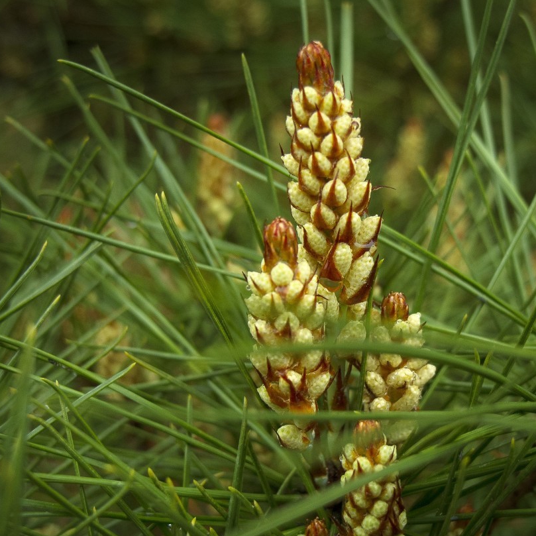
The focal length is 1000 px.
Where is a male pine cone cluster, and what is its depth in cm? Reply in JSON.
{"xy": [330, 179], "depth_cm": 24.0}
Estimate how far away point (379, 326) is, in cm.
24.6
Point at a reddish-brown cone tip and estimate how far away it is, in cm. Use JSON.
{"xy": [279, 243], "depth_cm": 23.0}
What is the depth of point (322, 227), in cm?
24.3
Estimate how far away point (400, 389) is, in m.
0.249
